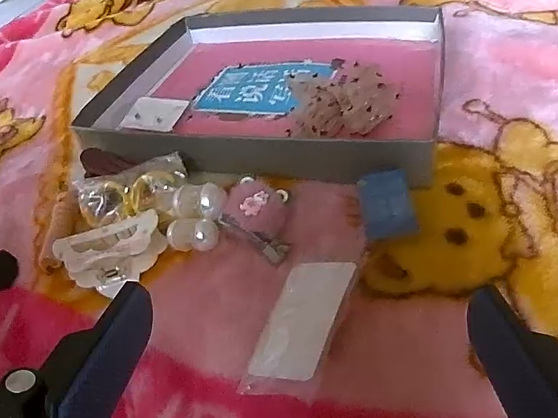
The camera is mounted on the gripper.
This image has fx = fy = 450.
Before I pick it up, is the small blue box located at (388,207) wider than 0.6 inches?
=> yes
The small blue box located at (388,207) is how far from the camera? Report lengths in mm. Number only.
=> 251
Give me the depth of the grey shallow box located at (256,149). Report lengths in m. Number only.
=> 0.303
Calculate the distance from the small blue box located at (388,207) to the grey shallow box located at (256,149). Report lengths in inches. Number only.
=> 4.0
